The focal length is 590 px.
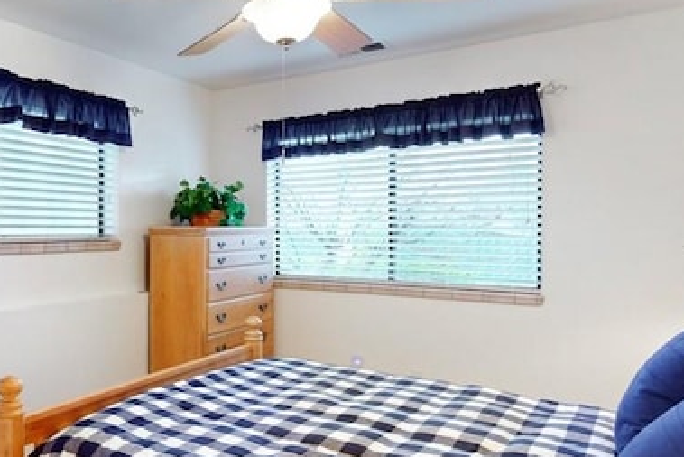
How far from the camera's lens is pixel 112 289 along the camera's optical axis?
12.2ft

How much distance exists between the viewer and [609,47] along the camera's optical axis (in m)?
3.59

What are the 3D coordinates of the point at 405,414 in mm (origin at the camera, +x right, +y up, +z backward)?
(217, -660, -2094)

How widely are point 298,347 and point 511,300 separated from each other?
59.8 inches

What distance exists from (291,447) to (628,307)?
2.46 meters

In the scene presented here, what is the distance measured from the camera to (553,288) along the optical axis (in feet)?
12.1

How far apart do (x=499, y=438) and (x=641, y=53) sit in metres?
2.48

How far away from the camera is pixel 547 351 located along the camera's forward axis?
3665 millimetres

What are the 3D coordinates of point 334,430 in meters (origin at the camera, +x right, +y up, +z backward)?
(-0.03, -0.66, -1.89)

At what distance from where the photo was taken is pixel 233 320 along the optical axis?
12.8 ft

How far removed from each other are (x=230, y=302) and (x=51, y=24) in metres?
1.97

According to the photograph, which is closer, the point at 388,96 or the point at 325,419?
the point at 325,419

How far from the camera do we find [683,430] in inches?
52.7

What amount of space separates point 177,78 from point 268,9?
96.4 inches

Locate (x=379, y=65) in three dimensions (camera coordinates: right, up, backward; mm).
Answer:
(226, 1073, -4170)

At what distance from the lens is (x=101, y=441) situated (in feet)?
5.39

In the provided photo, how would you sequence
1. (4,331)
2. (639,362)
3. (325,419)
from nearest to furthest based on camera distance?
(325,419)
(4,331)
(639,362)

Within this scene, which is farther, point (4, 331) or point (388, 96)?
point (388, 96)

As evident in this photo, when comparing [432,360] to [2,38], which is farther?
[432,360]

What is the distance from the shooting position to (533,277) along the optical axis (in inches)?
148

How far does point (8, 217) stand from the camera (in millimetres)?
3094

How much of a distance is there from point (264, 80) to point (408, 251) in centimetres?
169

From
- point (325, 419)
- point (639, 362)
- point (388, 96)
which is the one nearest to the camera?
point (325, 419)
